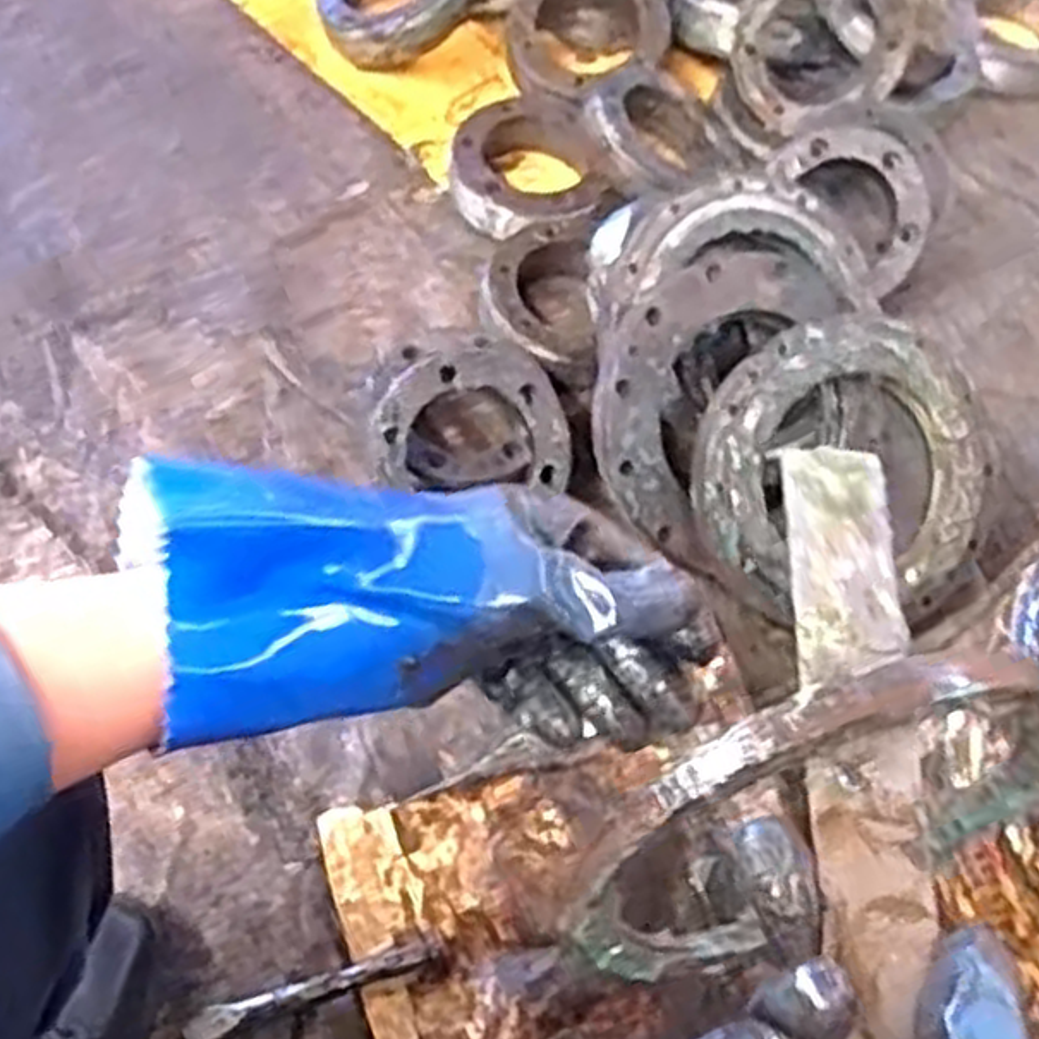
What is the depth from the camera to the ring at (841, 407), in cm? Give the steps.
Edge pixels: (790, 326), (790, 625)
Physical size parallel to the image plane: about 23.8 cm
Size in pixels = 625 - 326 = 299 px
Focal length: about 1190 px
Distance from the camera = focal length * physical size / size in pixels = 1190 * 23.8 / 299 = 94.7 cm
